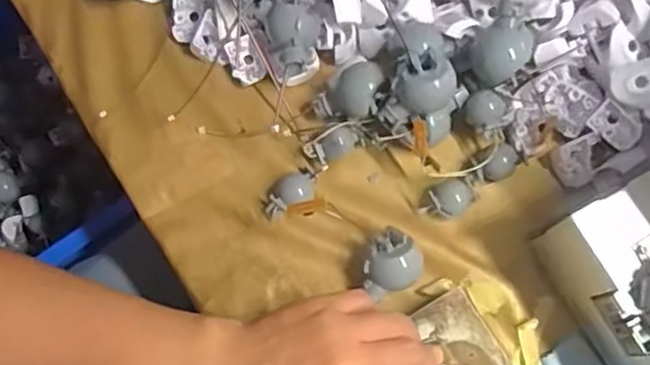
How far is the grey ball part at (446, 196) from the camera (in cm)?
41.0
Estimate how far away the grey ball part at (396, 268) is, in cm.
39.3
